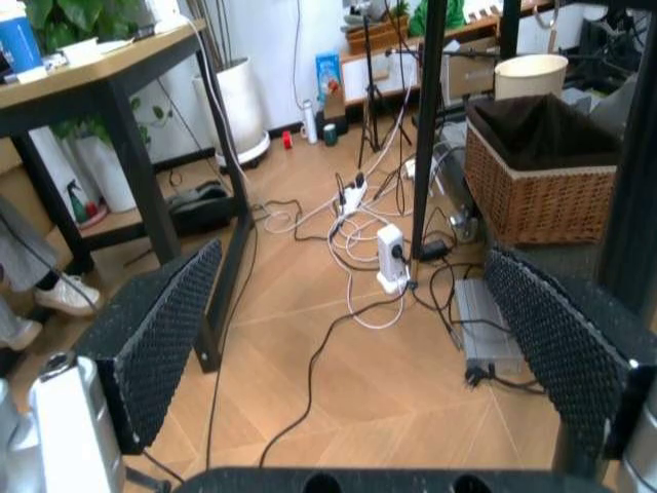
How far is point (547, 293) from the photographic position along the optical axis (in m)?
0.090

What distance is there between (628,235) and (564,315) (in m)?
0.267

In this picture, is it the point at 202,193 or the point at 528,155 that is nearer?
the point at 528,155

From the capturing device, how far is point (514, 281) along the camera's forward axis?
0.103m

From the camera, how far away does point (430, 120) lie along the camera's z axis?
0.883m

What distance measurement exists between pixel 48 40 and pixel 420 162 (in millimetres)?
1997

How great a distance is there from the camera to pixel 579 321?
80mm

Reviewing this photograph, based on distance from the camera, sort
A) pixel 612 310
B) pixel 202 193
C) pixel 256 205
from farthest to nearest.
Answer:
pixel 256 205, pixel 202 193, pixel 612 310

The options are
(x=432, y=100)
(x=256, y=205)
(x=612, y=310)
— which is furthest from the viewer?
(x=256, y=205)

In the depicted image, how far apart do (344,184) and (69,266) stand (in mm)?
1476

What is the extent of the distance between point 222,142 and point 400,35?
4.108 ft

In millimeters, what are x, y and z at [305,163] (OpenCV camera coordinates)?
(-151, -398, 2149)

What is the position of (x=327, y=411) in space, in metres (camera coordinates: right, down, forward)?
(-0.002, 0.345, 0.924)

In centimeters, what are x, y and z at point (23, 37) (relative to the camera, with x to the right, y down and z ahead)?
(-71.4, -36.3, 77.1)

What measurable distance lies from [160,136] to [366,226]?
1863 millimetres

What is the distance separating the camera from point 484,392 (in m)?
0.870

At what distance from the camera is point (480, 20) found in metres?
2.090

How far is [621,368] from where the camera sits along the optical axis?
70mm

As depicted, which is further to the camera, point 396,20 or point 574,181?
point 396,20

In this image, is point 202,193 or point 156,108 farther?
point 156,108

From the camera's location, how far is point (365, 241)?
1.431m

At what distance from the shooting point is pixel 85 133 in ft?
6.703

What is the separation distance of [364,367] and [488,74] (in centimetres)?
162.0
